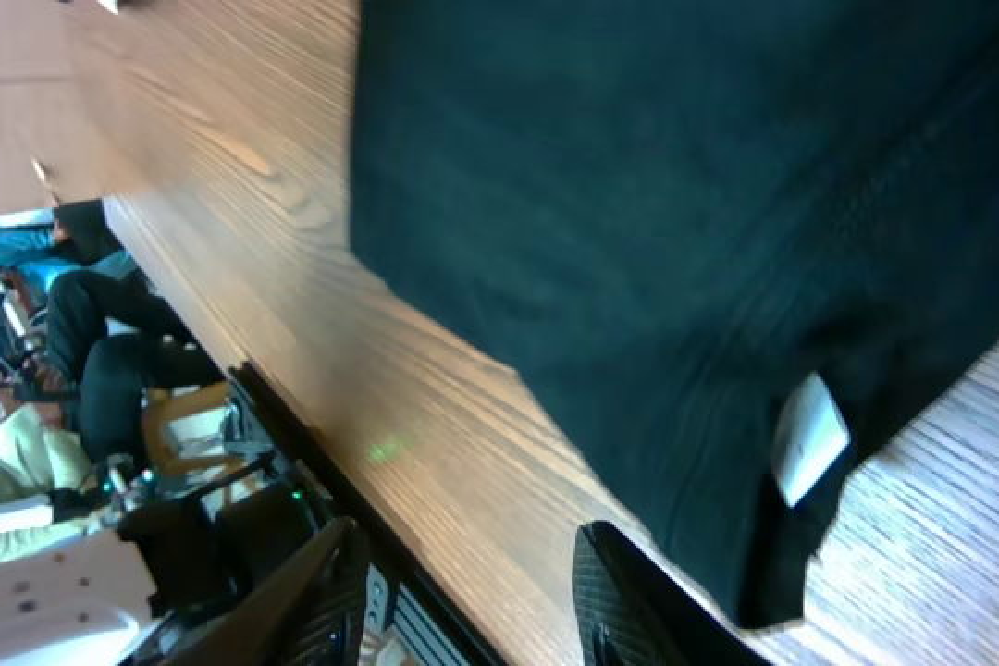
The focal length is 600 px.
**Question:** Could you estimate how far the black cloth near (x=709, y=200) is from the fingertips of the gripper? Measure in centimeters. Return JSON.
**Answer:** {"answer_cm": 14.1}

